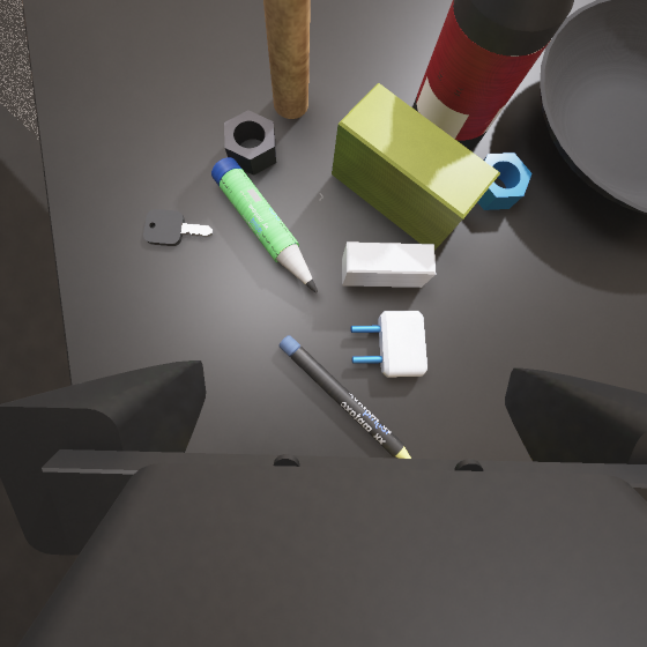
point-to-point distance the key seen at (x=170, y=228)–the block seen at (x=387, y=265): 5.6 inches
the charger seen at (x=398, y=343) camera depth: 8.4 inches
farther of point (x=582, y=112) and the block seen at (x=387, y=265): point (x=582, y=112)
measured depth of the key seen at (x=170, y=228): 9.1 inches
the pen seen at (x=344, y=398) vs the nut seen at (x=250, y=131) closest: the pen
